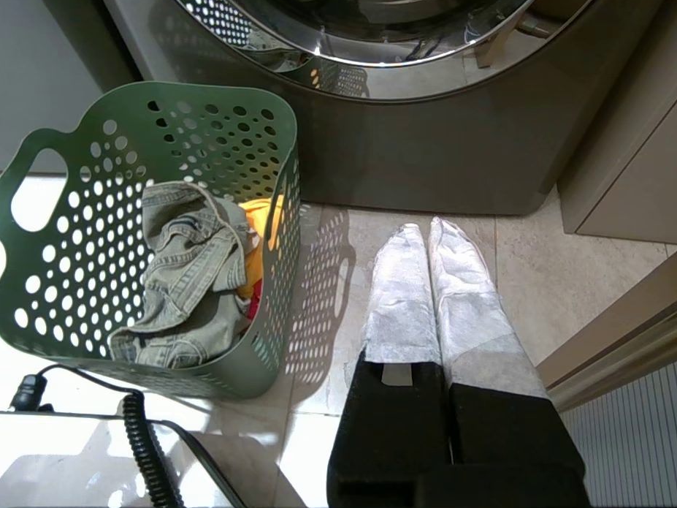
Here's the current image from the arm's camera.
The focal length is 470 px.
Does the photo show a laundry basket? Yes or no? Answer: Yes
